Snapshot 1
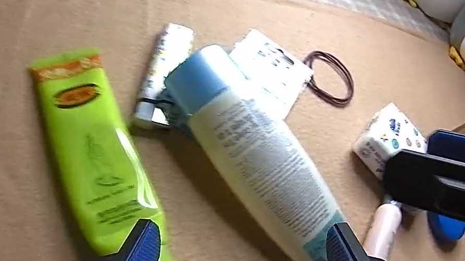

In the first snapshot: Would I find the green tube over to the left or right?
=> left
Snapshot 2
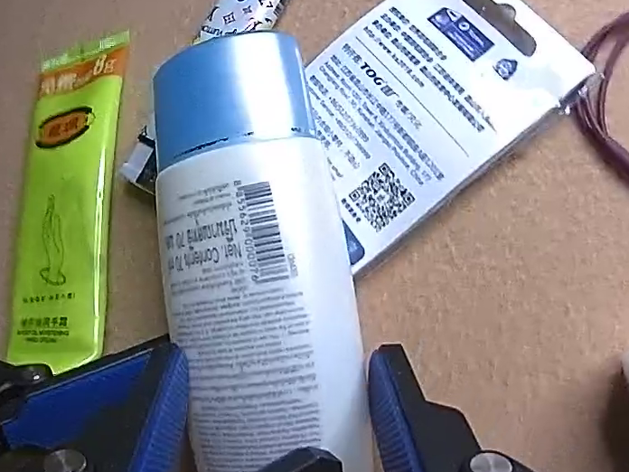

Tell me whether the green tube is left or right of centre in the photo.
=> left
